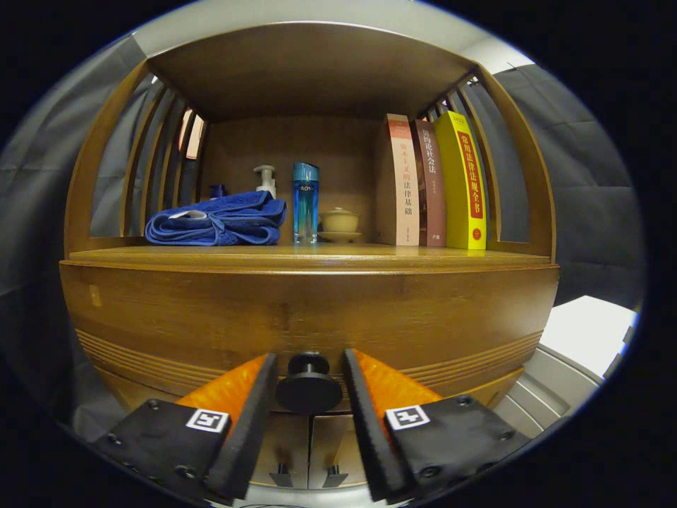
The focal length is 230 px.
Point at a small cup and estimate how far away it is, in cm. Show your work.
Pixel: (338, 219)
Endpoints: (322, 220), (358, 220)
Apparent span = 358 - 322 = 36 px
Real span ≈ 7.1 cm
Distance = focal length × real span / apparent span = 230 × 7.1 / 36 = 45.4 cm
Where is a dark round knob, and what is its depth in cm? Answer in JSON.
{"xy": [307, 392], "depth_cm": 11.3}
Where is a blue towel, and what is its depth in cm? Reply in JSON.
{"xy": [238, 219], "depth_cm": 26.7}
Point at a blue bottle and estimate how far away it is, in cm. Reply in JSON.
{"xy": [304, 170], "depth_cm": 43.5}
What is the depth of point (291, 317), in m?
0.150
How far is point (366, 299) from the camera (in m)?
0.151
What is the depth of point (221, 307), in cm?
15.0
